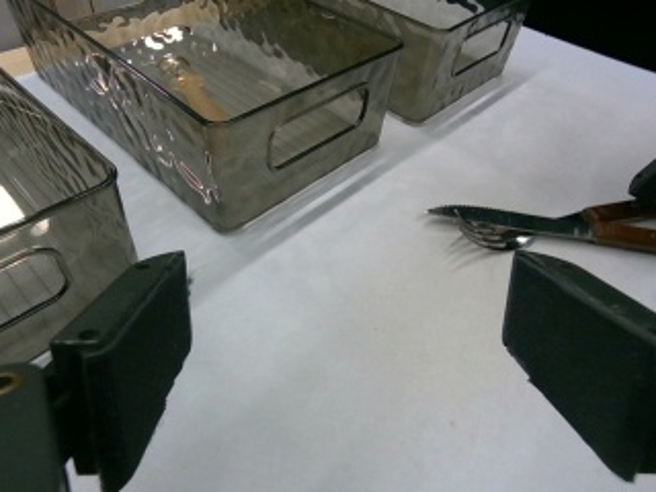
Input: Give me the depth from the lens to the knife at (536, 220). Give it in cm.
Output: Roughly 28.6cm
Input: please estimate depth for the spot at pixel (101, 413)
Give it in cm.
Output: Roughly 6.3cm
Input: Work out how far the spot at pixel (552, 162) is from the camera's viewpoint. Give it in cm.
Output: Roughly 34.5cm
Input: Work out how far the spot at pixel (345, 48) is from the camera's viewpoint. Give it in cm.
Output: Roughly 31.7cm
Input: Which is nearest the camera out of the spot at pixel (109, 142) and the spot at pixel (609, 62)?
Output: The spot at pixel (109, 142)
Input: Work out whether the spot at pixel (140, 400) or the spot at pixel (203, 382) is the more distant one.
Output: The spot at pixel (203, 382)
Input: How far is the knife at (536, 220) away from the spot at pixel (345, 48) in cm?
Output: Roughly 17.6cm
